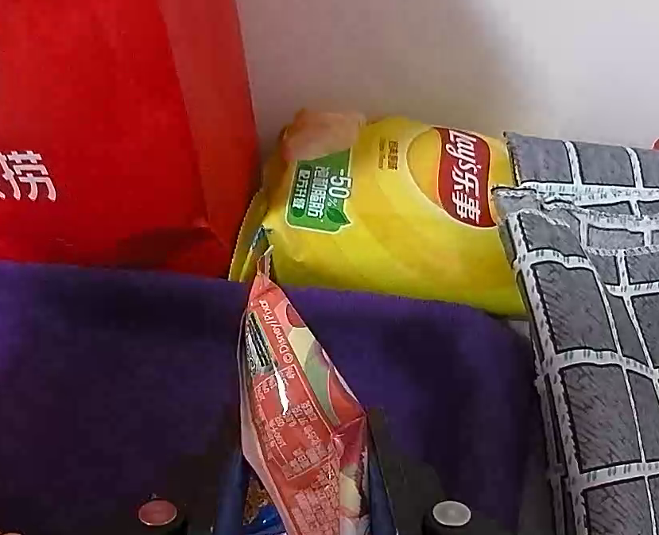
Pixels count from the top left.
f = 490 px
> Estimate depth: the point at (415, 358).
~196 mm
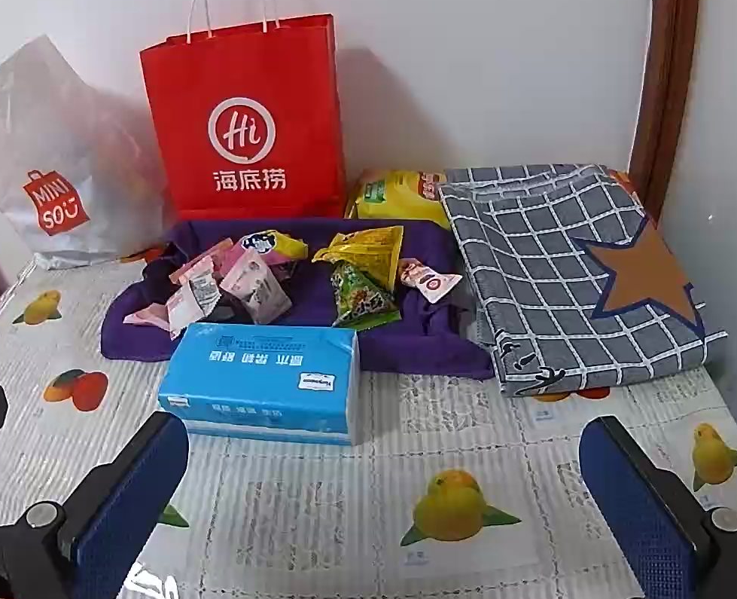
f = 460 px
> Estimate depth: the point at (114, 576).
~68 mm
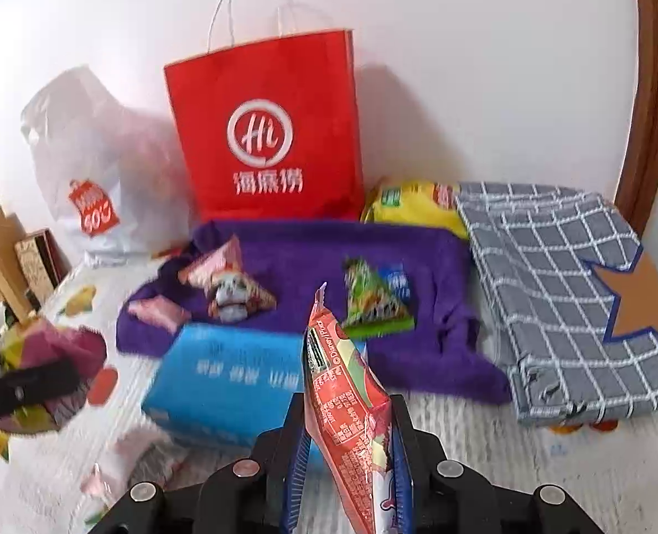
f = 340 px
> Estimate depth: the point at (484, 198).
~418 mm
